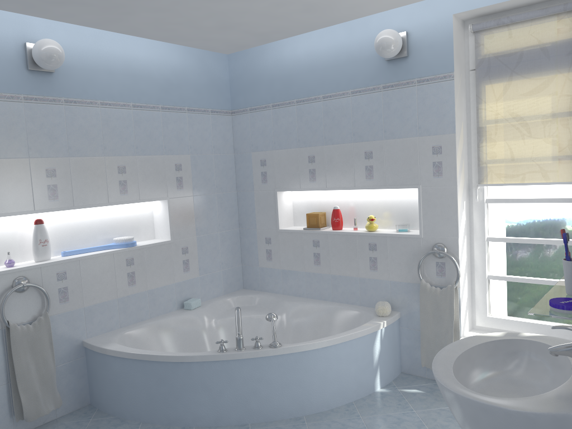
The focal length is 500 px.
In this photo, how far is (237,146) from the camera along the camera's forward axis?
4.36 meters

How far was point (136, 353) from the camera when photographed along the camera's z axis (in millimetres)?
3014

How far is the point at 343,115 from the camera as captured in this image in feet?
12.0

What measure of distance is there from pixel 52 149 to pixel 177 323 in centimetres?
153

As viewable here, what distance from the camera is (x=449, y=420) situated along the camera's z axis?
2.87 m

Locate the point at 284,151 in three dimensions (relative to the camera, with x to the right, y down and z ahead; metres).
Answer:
(-0.01, -0.52, 4.03)

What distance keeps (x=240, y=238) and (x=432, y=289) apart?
183 centimetres

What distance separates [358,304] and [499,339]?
1.95 metres

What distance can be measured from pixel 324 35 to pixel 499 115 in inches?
54.6

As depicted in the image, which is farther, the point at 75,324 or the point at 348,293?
the point at 348,293

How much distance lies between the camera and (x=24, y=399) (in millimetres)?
2938

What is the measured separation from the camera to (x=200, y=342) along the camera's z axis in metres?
3.76

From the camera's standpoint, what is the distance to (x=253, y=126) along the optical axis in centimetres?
421

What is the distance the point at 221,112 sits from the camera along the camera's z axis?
4266mm

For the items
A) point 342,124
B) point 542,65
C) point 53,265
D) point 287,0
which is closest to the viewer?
point 287,0

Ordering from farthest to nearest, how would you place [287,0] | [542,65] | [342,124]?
[342,124]
[542,65]
[287,0]

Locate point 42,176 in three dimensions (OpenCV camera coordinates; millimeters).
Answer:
(-1519, -236, 3094)

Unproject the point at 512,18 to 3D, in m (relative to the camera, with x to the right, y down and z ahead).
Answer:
(1.36, -1.18, 2.98)

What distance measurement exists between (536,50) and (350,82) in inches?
47.4

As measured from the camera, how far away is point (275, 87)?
158 inches

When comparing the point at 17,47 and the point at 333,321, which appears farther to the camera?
the point at 333,321

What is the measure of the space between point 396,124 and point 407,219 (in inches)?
27.7
